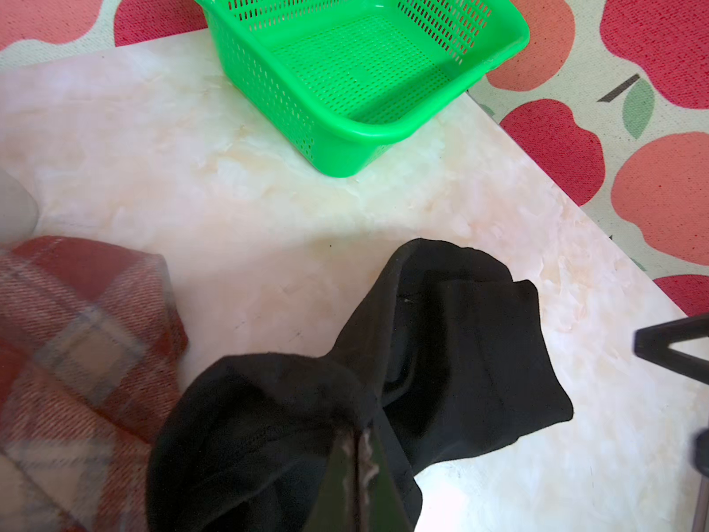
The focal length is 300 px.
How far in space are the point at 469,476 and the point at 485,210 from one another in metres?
0.267

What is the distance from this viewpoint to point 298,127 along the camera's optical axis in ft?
0.905

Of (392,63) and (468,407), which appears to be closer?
(468,407)

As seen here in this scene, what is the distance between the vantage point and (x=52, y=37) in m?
0.287

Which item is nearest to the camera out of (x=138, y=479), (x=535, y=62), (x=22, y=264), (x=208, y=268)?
(x=138, y=479)

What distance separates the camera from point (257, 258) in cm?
26.3

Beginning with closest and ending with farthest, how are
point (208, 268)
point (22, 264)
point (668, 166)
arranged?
point (22, 264) → point (208, 268) → point (668, 166)

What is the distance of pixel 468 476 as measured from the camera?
0.795ft

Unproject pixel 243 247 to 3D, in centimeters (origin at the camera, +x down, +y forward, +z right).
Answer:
(-1.6, 26.4, -9.8)

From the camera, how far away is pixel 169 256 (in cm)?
24.3

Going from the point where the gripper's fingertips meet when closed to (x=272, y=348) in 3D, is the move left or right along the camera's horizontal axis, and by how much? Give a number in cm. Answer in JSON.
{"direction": "left", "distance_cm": 6.6}

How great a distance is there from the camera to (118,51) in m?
0.306

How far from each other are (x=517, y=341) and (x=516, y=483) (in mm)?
110

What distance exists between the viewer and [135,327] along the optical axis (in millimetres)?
194

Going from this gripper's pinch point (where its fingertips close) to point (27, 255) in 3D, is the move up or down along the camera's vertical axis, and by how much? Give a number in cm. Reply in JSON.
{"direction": "up", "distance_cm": 5.5}

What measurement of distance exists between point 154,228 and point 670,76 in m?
0.587

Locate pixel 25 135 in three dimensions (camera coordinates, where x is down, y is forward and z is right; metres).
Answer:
(-0.102, 0.248, -0.276)

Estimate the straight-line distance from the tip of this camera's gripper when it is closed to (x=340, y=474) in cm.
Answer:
2.6

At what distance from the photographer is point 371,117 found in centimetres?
37.0

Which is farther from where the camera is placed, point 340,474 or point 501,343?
point 501,343

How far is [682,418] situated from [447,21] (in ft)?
1.826

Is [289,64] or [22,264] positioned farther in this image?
[289,64]

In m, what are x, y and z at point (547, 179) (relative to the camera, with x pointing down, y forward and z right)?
(-0.118, 0.430, 0.280)

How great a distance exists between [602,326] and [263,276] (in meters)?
0.386

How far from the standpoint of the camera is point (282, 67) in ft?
0.730

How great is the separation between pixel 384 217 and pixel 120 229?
0.236 m

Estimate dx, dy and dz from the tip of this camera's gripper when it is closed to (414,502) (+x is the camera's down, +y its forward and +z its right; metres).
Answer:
(0.105, 0.113, 0.041)
